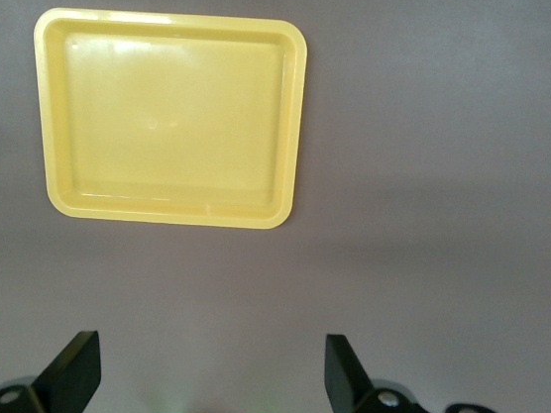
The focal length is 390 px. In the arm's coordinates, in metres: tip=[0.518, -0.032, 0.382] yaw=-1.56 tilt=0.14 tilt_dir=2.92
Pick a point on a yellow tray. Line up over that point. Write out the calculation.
Yellow tray: pixel (172, 111)
Spot straight below the gripper: (240, 175)
Offset right in the image: about -0.090 m
Offset up in the image: about 0.088 m
Image right, in the arm's axes = (cos(yaw), sin(yaw)) = (cos(-1.56), sin(-1.56)) = (0.011, -1.000)
Image up, in the arm's axes = (-sin(yaw), cos(yaw)) = (1.000, 0.011)
Move = offset right * image right + offset up * image up = -0.090 * (0.011, -1.000) + 0.088 * (1.000, 0.011) = (0.087, 0.091) m
Target = tip + move = (0.518, -0.032) + (0.087, 0.091) = (0.605, 0.059) m
Distance to move = sqrt(0.087^2 + 0.091^2) = 0.126 m
Lined up already (within 0.02 m)? 0.126 >= 0.02, so no
